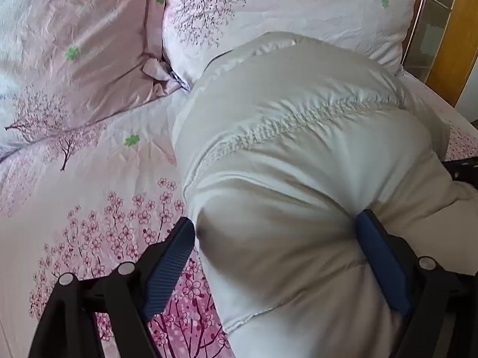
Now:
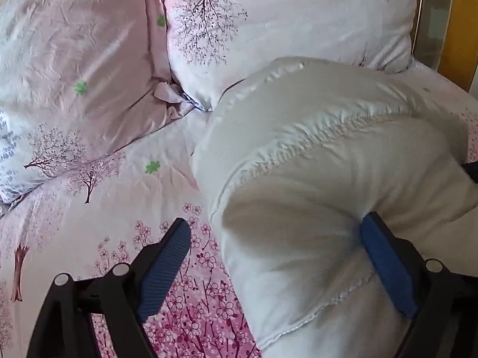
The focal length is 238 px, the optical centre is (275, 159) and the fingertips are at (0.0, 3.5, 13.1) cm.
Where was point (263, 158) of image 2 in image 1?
[245, 132]
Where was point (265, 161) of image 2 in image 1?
[246, 136]
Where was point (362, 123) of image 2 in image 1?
[351, 108]
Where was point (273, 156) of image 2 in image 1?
[256, 131]
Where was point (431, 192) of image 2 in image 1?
[413, 186]
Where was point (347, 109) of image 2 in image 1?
[337, 92]
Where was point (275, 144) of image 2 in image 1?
[258, 119]
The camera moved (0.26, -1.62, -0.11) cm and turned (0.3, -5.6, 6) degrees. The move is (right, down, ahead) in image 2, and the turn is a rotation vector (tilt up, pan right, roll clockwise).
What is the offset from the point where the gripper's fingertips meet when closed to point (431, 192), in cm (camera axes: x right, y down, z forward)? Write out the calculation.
Same point in image 1: (413, 186)
Lens distortion: too large to triangulate
Depth by eye ≈ 12.1 cm
Right of the camera ≈ 9.4 cm
Down from the camera ≈ 2.0 cm
Offset = (right, down, depth) - fingertips = (9.4, 2.0, 12.1) - (0.0, 3.5, 13.1) = (9.4, -1.5, -1.0) cm
Between the fingers? no
